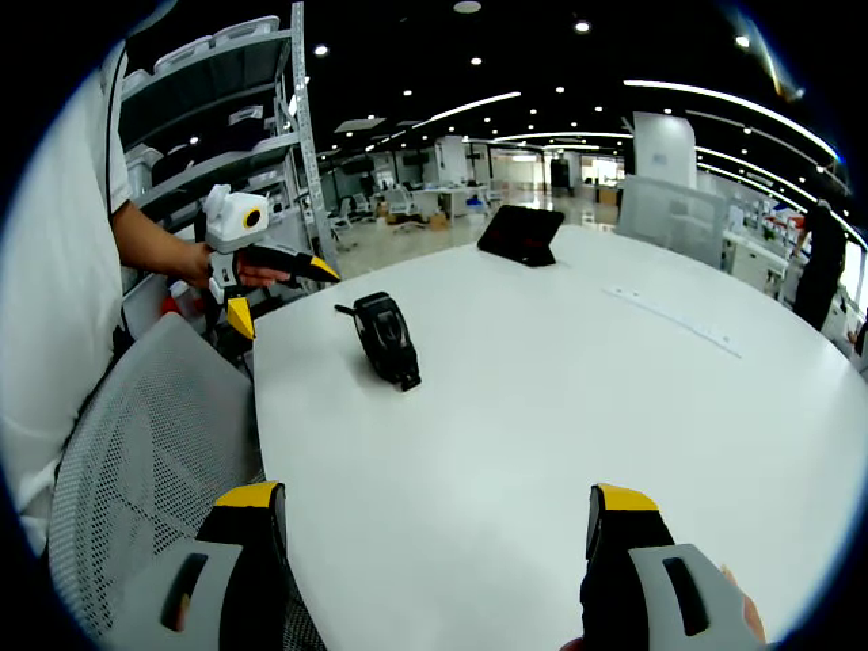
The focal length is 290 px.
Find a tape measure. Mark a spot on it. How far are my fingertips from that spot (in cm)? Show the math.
Where the fingertips would meet: at (447, 475), depth ≈ 12.5 cm
Tape measure: at (389, 341), depth ≈ 30.0 cm
Ahead = object depth - fingertip depth = 30.0 - 12.5 = 17.5 cm
Right of the fingertips ≈ -5.5 cm
Down from the fingertips ≈ -6.5 cm
Straight-line distance = sqrt(ahead^2 + right^2 + down^2) = sqrt(17.5^2 + (-5.5)^2 + (-6.5)^2) = 19.5 cm
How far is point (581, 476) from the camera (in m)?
0.19
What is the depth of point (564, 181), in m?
4.76
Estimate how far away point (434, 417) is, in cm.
26.4
